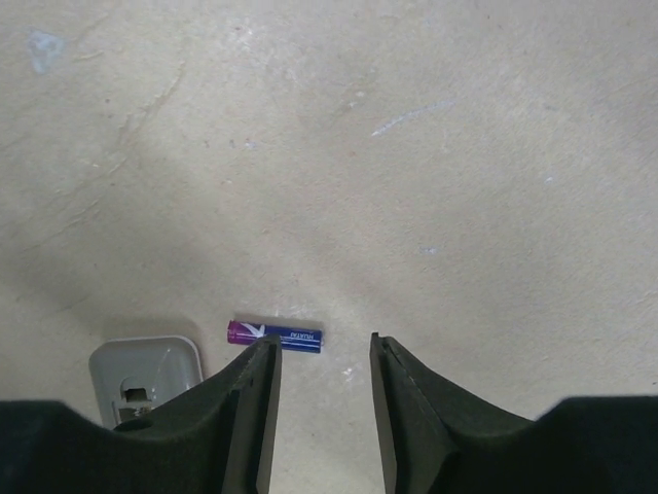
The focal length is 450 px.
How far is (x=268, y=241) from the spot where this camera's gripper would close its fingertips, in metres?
0.068

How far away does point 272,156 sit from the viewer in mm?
195

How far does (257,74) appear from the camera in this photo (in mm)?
189

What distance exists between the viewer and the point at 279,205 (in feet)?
0.652

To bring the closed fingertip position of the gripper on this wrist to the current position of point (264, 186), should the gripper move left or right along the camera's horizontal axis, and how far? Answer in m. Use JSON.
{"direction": "left", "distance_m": 0.027}

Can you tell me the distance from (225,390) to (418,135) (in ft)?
0.455

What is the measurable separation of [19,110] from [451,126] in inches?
7.47

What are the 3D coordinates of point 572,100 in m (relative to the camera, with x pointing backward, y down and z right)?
(-0.183, -0.060, 0.100)

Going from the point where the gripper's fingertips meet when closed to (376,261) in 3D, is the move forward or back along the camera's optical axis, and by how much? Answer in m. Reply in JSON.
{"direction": "forward", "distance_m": 0.053}

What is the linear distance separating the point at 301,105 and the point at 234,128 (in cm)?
3.0

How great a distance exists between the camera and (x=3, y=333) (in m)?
0.220

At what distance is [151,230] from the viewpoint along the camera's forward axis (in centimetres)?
20.5

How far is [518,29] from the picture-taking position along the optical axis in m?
0.179

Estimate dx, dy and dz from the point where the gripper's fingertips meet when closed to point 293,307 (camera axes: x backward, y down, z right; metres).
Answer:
(-0.060, 0.000, -0.016)

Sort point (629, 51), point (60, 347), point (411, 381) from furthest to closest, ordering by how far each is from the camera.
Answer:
point (60, 347) → point (629, 51) → point (411, 381)

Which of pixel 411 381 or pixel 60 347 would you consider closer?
pixel 411 381

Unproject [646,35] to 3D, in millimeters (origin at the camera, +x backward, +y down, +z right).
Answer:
(-177, -84, 127)

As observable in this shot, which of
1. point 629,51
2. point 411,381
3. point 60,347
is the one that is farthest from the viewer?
point 60,347

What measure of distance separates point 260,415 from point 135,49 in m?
0.164

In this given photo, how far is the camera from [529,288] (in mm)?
199

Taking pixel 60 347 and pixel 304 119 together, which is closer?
pixel 304 119

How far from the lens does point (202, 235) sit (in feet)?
0.668

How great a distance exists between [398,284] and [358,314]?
0.076 ft

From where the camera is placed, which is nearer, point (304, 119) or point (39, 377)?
point (304, 119)

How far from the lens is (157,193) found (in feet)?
0.660

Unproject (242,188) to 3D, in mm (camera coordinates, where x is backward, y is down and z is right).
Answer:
(-198, -26, -38)

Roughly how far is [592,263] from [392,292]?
8.9 centimetres
